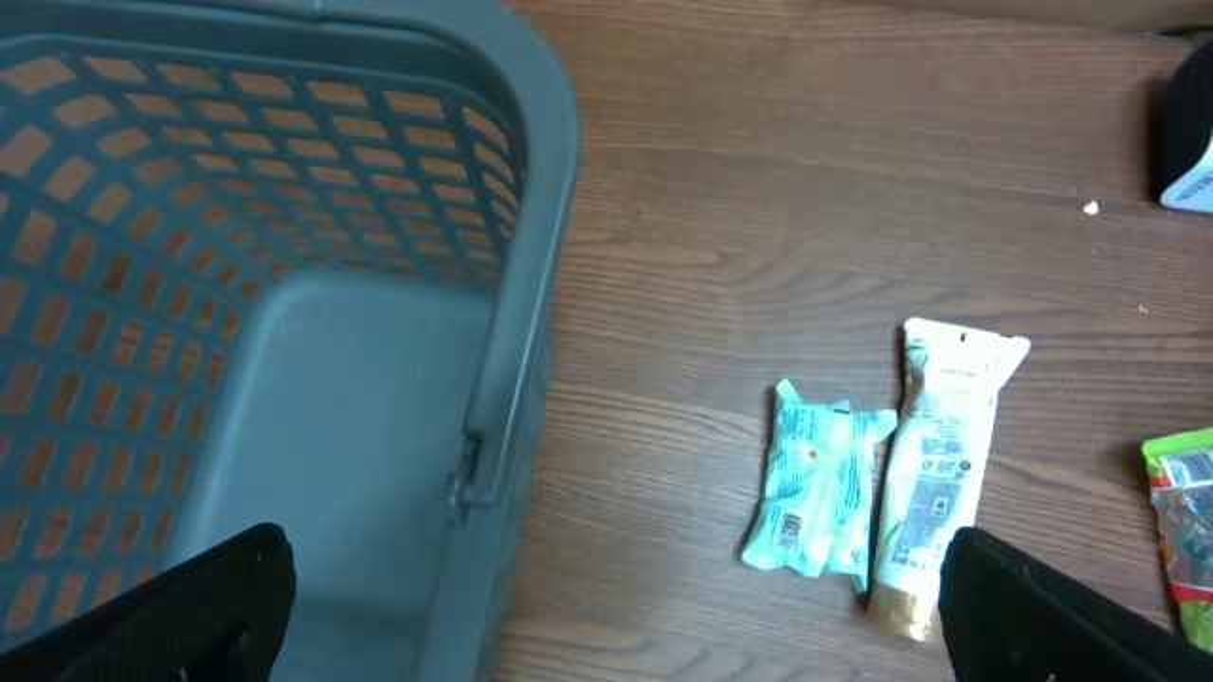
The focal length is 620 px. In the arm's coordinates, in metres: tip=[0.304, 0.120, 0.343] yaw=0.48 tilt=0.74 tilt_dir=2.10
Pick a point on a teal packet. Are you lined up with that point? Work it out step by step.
Teal packet: at (810, 533)
Going straight down, the gripper lands at: (627, 529)
Error right in the picture ≈ 0.118 m
Error up in the picture ≈ -0.002 m
Picture right, in the arm's axes = (cos(yaw), sin(yaw)) = (cos(0.48), sin(0.48)) = (0.887, 0.462)
Picture up, in the arm's axes = (-sin(yaw), cos(yaw)) = (-0.462, 0.887)
Move = error right × picture right + error up × picture up = 0.118 × (0.887, 0.462) + (-0.002) × (-0.462, 0.887) = (0.106, 0.053) m
New position = tip + move = (0.304, 0.120) + (0.106, 0.053) = (0.410, 0.173) m
Length of the move = √(0.106² + 0.053²) = 0.119 m
Lined up (within 0.02 m)? 0.119 ≥ 0.02, so no
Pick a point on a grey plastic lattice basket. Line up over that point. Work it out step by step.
Grey plastic lattice basket: at (289, 169)
Going straight down, the gripper lands at: (627, 529)
Error right in the picture ≈ -0.181 m
Error up in the picture ≈ 0.185 m
Picture right, in the arm's axes = (cos(yaw), sin(yaw)) = (cos(0.48), sin(0.48)) = (0.887, 0.462)
Picture up, in the arm's axes = (-sin(yaw), cos(yaw)) = (-0.462, 0.887)
Move = error right × picture right + error up × picture up = -0.181 × (0.887, 0.462) + 0.185 × (-0.462, 0.887) = (-0.246, 0.080) m
New position = tip + move = (0.304, 0.120) + (-0.246, 0.080) = (0.058, 0.200) m
Length of the move = √((-0.246)² + 0.080²) = 0.259 m
Lined up to begin with (within 0.02 m)? 0.259 ≥ 0.02, so no
